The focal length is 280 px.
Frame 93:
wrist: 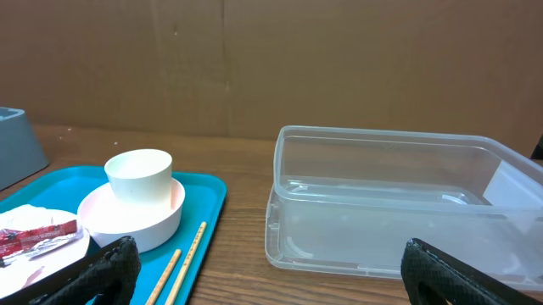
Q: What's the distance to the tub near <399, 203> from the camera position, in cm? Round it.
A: About 26 centimetres
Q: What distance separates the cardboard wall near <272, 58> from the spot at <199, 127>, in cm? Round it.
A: About 23 centimetres
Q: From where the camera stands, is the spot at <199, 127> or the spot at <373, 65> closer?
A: The spot at <373, 65>
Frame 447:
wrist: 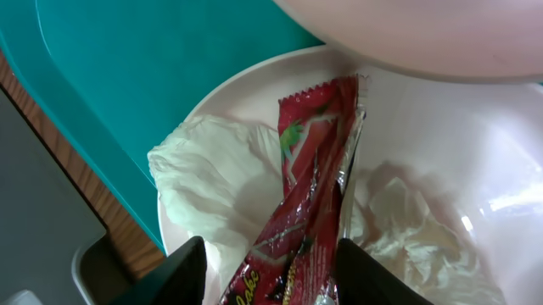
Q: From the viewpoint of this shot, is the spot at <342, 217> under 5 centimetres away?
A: No
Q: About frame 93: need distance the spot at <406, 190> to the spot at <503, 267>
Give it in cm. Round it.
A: About 17 centimetres
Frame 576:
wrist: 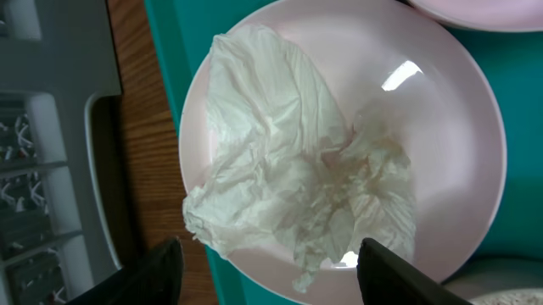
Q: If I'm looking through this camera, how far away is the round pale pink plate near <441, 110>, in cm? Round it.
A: About 14 centimetres
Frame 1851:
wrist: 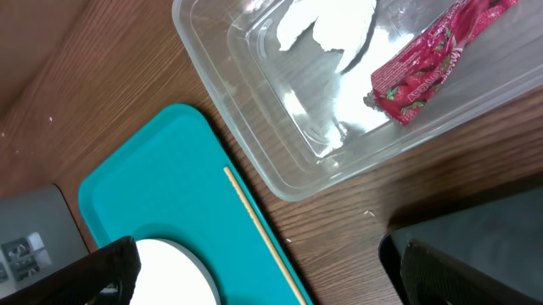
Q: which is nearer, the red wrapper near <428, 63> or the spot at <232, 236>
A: The red wrapper near <428, 63>
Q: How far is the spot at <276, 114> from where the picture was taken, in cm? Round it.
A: About 30 centimetres
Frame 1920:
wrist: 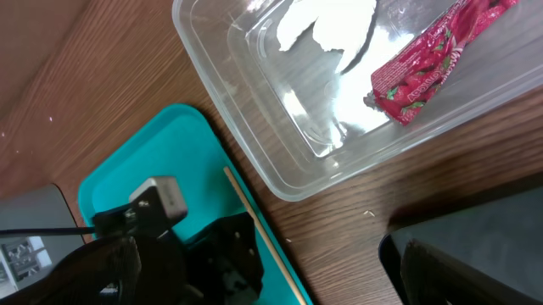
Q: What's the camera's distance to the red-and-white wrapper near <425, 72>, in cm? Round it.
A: About 21 centimetres
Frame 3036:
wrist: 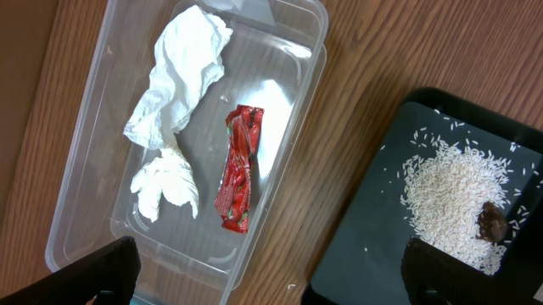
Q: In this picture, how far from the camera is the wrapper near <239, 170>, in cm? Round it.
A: About 30 centimetres
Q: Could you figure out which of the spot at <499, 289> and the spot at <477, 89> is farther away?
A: The spot at <477, 89>
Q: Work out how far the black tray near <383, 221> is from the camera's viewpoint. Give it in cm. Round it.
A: About 31 centimetres
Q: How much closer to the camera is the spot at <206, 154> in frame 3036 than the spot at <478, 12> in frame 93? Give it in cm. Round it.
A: 14 centimetres
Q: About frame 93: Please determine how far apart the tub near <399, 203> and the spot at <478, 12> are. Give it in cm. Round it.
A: About 44 centimetres
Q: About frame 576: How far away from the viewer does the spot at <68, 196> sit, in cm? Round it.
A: About 20 centimetres
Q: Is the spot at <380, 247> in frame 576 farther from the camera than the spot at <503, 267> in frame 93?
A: No
